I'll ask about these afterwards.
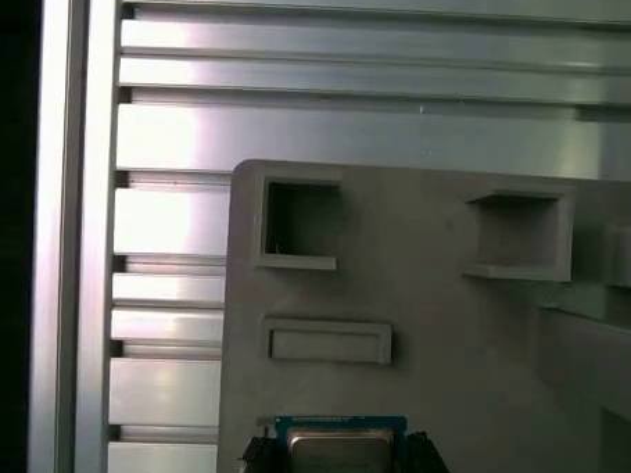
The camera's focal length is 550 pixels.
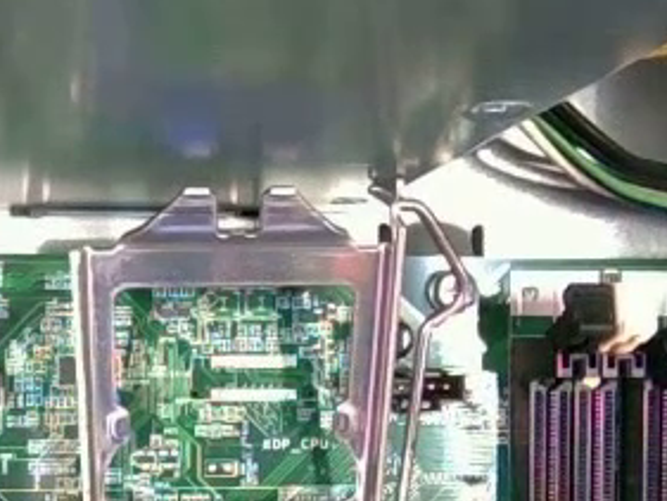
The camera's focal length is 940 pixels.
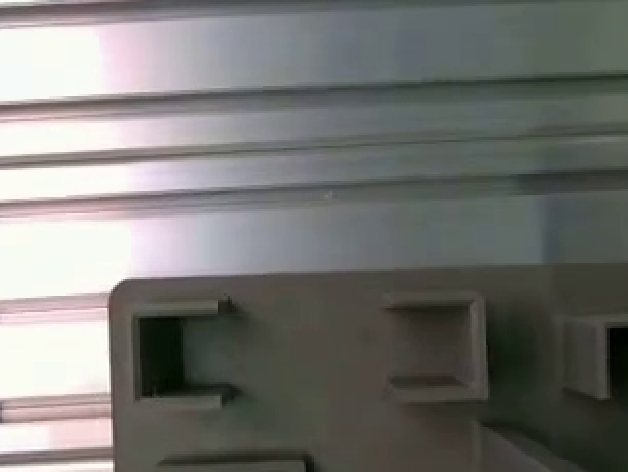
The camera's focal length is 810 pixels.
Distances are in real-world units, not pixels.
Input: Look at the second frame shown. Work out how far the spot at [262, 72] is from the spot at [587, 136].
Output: 9.5 cm
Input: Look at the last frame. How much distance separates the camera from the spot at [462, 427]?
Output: 31.8 cm
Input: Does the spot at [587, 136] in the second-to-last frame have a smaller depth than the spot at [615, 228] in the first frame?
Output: Yes
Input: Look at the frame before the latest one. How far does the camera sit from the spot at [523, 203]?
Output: 18.3 cm
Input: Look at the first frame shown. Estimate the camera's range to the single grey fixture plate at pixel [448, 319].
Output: 25.4 cm
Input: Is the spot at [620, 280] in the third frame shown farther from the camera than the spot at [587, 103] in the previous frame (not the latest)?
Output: Yes
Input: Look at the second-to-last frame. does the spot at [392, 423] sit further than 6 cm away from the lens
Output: Yes
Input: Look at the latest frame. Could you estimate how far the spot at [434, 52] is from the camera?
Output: 33.6 cm
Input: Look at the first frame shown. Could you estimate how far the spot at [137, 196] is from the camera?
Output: 25.6 cm
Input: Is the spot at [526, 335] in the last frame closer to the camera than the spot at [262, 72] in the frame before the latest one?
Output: No
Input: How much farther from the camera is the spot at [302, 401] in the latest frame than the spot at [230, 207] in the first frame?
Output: 6.6 cm
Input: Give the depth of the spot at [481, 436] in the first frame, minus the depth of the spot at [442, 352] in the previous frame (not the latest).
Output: 8.6 cm
